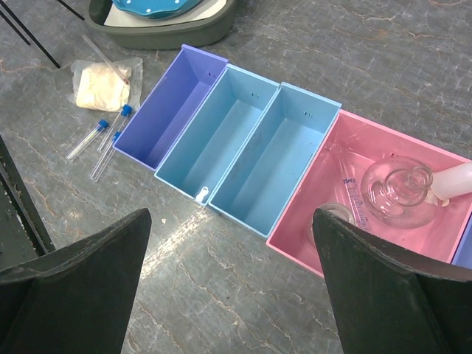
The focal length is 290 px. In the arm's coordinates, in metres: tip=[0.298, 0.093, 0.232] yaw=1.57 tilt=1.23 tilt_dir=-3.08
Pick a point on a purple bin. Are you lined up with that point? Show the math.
Purple bin: pixel (172, 102)
Spot straight below the gripper: (262, 257)
Gap right in the image ≈ -0.118 m
Gap up in the image ≈ 0.216 m
Image right, in the arm's axes = (cos(yaw), sin(yaw)) = (cos(1.57), sin(1.57)) = (0.001, 1.000)
Image up, in the arm's axes = (-sin(yaw), cos(yaw)) = (-1.000, 0.001)
Move = gap right × image right + gap up × image up = -0.118 × (0.001, 1.000) + 0.216 × (-1.000, 0.001) = (-0.216, -0.118) m
Target = tip + move = (0.298, 0.093) + (-0.216, -0.118) = (0.082, -0.025) m
Length of the move = √((-0.216)² + (-0.118)²) = 0.246 m
Lined up (within 0.02 m)? 0.246 ≥ 0.02, so no
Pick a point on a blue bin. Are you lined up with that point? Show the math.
Blue bin: pixel (254, 192)
Spot straight below the gripper: (262, 257)
Gap right in the image ≈ -0.006 m
Gap up in the image ≈ 0.082 m
Image right, in the arm's axes = (cos(yaw), sin(yaw)) = (cos(1.57), sin(1.57)) = (0.001, 1.000)
Image up, in the arm's axes = (-sin(yaw), cos(yaw)) = (-1.000, 0.001)
Move = gap right × image right + gap up × image up = -0.006 × (0.001, 1.000) + 0.082 × (-1.000, 0.001) = (-0.082, -0.006) m
Target = tip + move = (0.298, 0.093) + (-0.082, -0.006) = (0.216, 0.087) m
Length of the move = √((-0.082)² + (-0.006)²) = 0.082 m
Lined up (within 0.02 m)? 0.082 ≥ 0.02, so no
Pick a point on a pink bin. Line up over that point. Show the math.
Pink bin: pixel (372, 141)
Spot straight below the gripper: (262, 257)
Gap right in the image ≈ 0.134 m
Gap up in the image ≈ 0.120 m
Image right, in the arm's axes = (cos(yaw), sin(yaw)) = (cos(1.57), sin(1.57)) = (0.001, 1.000)
Image up, in the arm's axes = (-sin(yaw), cos(yaw)) = (-1.000, 0.001)
Move = gap right × image right + gap up × image up = 0.134 × (0.001, 1.000) + 0.120 × (-1.000, 0.001) = (-0.120, 0.134) m
Target = tip + move = (0.298, 0.093) + (-0.120, 0.134) = (0.178, 0.227) m
Length of the move = √((-0.120)² + 0.134²) = 0.180 m
Lined up before the move (within 0.02 m)? 0.180 ≥ 0.02, so no
